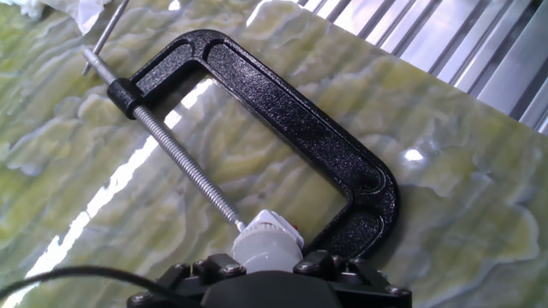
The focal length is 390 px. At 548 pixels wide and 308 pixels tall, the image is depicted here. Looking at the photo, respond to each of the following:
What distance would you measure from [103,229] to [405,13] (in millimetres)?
373

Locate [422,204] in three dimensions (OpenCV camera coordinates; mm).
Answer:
(125, 46, 332)

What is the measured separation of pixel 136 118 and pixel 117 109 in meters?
0.041

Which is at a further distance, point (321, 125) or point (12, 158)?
point (12, 158)

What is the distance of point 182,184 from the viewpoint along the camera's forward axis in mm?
380

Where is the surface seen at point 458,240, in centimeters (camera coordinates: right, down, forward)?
(14.9, 7.4, 31.8)

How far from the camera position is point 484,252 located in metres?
0.311

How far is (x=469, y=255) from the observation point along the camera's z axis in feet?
1.025

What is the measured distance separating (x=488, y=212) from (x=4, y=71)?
1.799 ft

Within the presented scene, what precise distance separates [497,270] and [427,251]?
5.2cm

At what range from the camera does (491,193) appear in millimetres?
324

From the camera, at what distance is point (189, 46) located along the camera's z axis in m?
0.413

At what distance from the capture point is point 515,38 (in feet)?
1.204

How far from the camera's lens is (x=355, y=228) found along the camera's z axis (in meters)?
0.321

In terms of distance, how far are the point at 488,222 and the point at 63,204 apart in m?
0.399

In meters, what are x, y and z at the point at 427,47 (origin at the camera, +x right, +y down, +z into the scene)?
(0.148, -0.101, 0.381)

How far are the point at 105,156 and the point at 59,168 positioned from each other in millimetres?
53

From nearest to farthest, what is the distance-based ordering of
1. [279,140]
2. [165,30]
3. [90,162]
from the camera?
[279,140]
[90,162]
[165,30]

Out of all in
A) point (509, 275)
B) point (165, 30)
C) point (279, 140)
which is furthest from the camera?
point (165, 30)

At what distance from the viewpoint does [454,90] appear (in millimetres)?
360

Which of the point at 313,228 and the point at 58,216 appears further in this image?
the point at 58,216

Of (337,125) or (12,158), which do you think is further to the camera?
(12,158)

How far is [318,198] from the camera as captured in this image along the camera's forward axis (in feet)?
1.152
